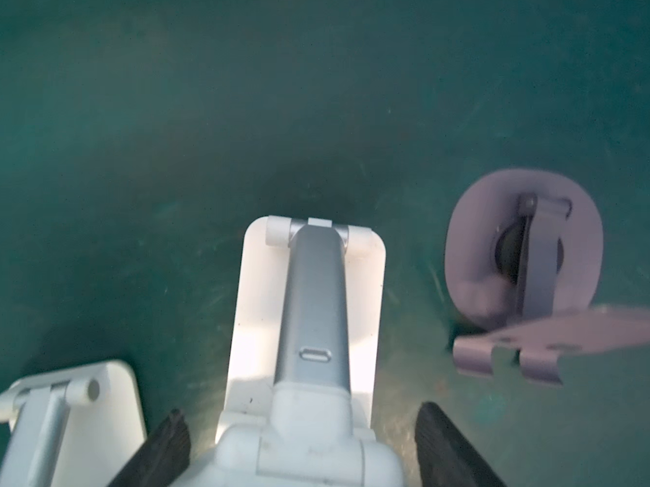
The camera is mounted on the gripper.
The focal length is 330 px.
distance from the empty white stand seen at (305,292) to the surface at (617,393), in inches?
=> approx. 7.7in
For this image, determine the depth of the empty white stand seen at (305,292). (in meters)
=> approx. 0.108m
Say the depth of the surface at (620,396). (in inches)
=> approx. 7.7in
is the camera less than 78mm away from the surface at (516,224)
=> no
